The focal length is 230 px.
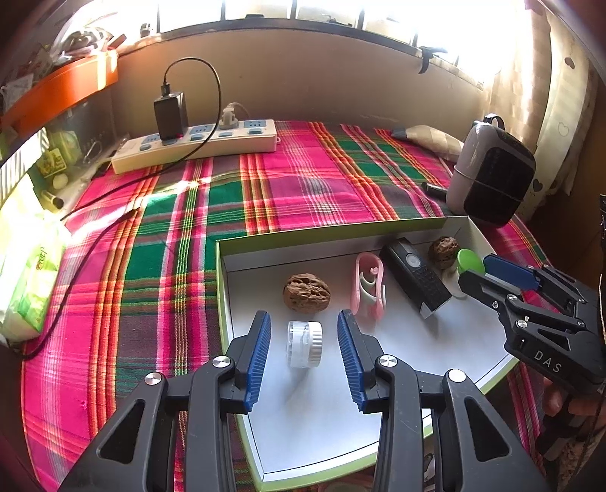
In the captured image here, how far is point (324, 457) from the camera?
3.80 inches

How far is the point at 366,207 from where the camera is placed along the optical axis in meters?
0.237

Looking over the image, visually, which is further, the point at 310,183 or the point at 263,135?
the point at 263,135

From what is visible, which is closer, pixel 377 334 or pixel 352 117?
pixel 377 334

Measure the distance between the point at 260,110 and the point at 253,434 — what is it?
1.687 feet

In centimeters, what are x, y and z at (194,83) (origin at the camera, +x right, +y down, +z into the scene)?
(-21.5, -34.7, 33.3)

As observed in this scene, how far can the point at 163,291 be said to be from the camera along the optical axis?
154 mm

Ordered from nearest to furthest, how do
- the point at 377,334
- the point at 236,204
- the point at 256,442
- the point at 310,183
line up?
the point at 256,442
the point at 377,334
the point at 236,204
the point at 310,183

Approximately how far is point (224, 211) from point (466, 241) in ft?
0.822

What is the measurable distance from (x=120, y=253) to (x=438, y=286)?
27.2cm

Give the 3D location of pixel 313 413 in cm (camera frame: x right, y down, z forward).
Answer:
(0.6, 9.1, 11.5)

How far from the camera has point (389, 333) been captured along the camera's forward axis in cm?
15.1

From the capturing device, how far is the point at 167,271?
16.5cm

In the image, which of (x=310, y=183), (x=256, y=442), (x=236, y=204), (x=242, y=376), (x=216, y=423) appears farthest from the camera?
(x=310, y=183)

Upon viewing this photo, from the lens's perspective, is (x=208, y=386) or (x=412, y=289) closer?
(x=208, y=386)

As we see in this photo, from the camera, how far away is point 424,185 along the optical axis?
11.23 inches

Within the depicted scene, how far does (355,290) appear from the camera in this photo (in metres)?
0.155

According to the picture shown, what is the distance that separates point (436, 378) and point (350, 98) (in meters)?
0.530

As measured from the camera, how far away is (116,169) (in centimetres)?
24.6

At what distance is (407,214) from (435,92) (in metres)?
0.447

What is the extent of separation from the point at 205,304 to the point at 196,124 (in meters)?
0.428

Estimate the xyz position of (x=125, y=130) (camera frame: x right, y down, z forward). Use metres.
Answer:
(-0.390, -0.281, 0.344)

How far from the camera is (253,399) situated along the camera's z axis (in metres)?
0.070
